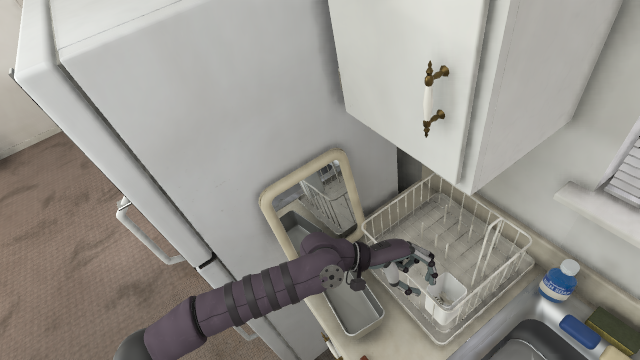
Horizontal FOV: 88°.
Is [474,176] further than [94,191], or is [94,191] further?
[94,191]

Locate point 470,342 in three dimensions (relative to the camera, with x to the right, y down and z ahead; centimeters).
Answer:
(38.6, 41.6, 86.0)

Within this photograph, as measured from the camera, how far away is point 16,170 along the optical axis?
140.92 inches

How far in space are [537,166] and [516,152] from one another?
259 millimetres

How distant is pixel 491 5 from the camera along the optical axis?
386 millimetres

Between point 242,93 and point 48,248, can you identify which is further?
point 48,248

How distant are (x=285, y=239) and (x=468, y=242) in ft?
1.85

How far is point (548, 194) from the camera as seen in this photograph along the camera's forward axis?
83.0 cm

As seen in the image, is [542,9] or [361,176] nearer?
[542,9]

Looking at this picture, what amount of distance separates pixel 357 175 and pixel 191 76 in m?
0.60

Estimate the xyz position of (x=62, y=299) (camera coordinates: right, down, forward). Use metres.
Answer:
(-1.787, 0.829, 2.329)

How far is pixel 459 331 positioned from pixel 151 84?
35.61 inches

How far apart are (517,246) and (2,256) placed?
3.64 metres

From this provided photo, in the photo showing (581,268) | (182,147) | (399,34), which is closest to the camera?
(399,34)

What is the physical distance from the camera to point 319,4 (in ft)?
2.22

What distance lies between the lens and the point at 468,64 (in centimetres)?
43.7

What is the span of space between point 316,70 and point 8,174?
4323 millimetres

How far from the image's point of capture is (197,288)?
218.3 cm

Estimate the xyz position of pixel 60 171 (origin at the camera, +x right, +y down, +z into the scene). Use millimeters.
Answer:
(-2632, -86, 3406)

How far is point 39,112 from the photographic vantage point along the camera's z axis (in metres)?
3.77

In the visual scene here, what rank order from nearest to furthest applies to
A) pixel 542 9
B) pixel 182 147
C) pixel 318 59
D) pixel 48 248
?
pixel 542 9 → pixel 182 147 → pixel 318 59 → pixel 48 248

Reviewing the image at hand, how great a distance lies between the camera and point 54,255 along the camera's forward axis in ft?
8.62

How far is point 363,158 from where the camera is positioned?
1.03 meters
